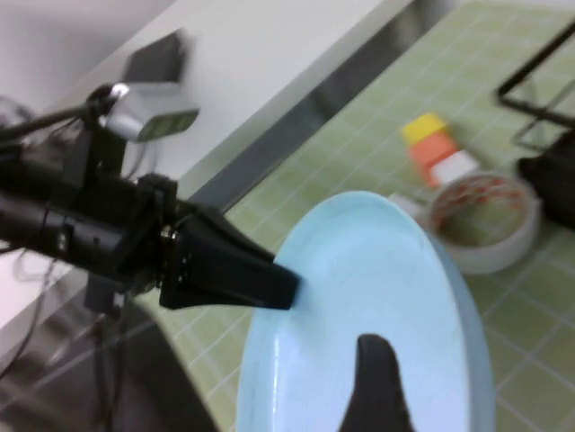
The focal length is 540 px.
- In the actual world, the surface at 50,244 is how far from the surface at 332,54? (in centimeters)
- That's roughly 54.7 centimeters.
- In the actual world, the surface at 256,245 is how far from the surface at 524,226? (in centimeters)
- That's roughly 24.6 centimeters.
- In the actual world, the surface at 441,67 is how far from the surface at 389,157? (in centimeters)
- That's roughly 13.5 centimeters.
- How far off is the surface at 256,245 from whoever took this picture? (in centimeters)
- Maybe 29.7 centimeters.
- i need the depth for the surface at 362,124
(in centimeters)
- 61.1 centimeters from the camera.
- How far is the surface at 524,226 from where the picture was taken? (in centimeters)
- It's roughly 43.1 centimeters from the lens.
